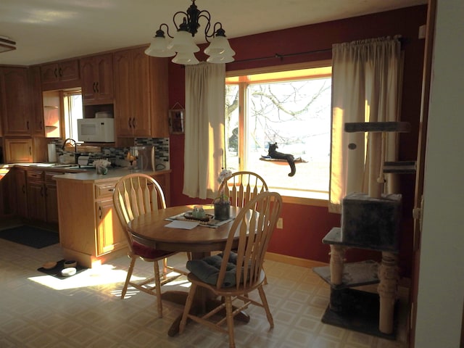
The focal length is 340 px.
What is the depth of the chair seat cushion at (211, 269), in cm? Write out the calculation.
Endpoints: (186, 267), (236, 267)
Actual size: about 31.1 cm
Apparent size = 236 - 186 = 50 px
Depth = focal length * actual size / apparent size = 340 * 31.1 / 50 = 211.5 cm
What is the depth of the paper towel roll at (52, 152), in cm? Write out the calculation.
Endpoints: (51, 143), (52, 162)
Actual size: about 29.3 cm
Apparent size = sqrt((52 - 51)^2 + (162 - 143)^2) = 19 px
Depth = focal length * actual size / apparent size = 340 * 29.3 / 19 = 524.3 cm
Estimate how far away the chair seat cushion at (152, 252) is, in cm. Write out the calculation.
Endpoints: (132, 243), (171, 254)
Actual size: about 29.6 cm
Apparent size = sqrt((171 - 132)^2 + (254 - 243)^2) = 41 px
Depth = focal length * actual size / apparent size = 340 * 29.6 / 41 = 245.5 cm
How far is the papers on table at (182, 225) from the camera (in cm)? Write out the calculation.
Endpoints: (166, 224), (196, 226)
Actual size: about 20.1 cm
Apparent size = sqrt((196 - 166)^2 + (226 - 224)^2) = 30 px
Depth = focal length * actual size / apparent size = 340 * 20.1 / 30 = 227.8 cm
